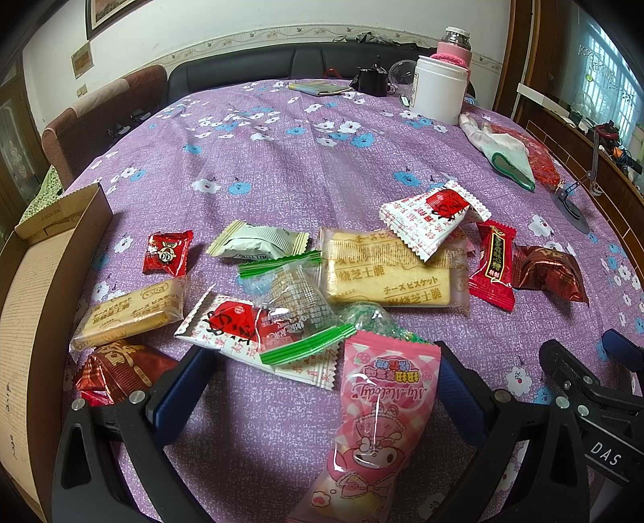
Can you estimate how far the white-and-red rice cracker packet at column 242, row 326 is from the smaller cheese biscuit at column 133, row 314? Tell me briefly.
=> approx 6.2 centimetres
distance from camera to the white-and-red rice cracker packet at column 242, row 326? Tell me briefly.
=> Somewhere near 10.5 centimetres.
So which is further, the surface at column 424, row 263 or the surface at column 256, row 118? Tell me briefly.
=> The surface at column 256, row 118 is the more distant one.
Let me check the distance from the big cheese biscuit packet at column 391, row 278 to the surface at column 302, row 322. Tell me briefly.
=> approx 4.9 centimetres
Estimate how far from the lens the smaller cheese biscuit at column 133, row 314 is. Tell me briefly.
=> Close to 10.0 centimetres.
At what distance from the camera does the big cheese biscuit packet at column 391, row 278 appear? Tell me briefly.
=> Close to 11.7 centimetres.
